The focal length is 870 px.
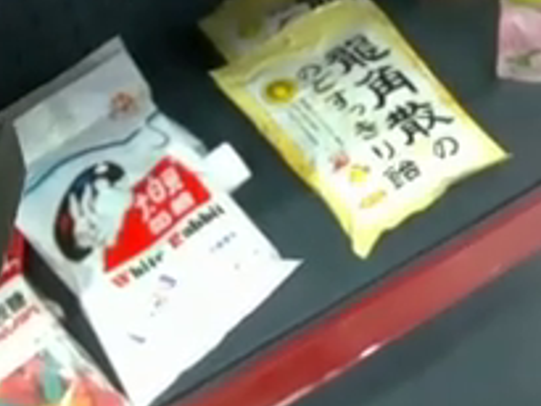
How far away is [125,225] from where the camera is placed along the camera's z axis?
0.578 metres

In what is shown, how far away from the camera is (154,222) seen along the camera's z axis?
579 mm

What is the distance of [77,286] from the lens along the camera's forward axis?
0.567 meters

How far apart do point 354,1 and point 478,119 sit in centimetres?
14.0

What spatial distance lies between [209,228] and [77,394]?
0.133 metres

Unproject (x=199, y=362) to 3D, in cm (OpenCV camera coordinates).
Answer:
(-4.4, 10.1, 55.3)

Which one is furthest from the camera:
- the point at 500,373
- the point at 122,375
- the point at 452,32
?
the point at 500,373

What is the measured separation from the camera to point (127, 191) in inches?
23.18

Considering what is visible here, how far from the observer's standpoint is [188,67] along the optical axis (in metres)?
0.697

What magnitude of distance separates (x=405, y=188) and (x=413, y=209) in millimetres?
16

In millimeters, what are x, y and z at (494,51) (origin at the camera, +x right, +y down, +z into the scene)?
(175, -117, 676)

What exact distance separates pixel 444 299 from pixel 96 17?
1.108 ft

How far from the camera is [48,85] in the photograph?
2.249 feet

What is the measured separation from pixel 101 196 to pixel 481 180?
0.856 feet

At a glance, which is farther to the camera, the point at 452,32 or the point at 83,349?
the point at 452,32

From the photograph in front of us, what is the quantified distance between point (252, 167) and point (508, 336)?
1.474 ft

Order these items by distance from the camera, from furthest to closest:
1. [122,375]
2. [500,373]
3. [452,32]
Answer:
[500,373] → [452,32] → [122,375]

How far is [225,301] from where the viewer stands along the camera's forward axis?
56.3 centimetres

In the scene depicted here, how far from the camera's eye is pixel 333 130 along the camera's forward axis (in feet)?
2.022

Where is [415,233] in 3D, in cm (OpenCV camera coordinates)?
(9.9, 2.1, 59.1)

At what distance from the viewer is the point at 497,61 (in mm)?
650
